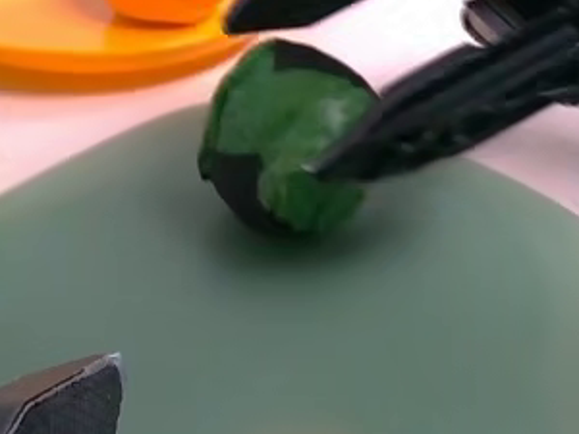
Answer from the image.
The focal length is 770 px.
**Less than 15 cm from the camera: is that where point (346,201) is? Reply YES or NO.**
NO.

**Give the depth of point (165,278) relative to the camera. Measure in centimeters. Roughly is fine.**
24 cm.

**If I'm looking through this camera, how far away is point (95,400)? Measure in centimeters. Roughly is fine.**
9 cm.

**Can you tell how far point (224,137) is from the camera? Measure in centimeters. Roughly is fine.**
24 cm.

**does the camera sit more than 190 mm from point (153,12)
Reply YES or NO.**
YES.

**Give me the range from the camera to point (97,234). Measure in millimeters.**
257 mm.

